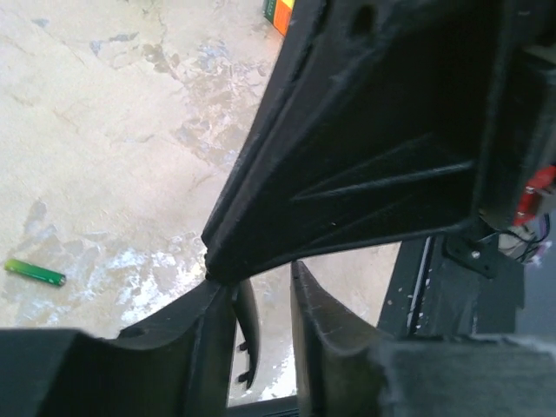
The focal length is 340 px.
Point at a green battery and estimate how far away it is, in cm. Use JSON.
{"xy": [12, 265], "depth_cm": 26.7}
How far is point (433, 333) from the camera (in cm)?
34.9
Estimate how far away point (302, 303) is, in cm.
9.4
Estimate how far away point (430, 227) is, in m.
0.099
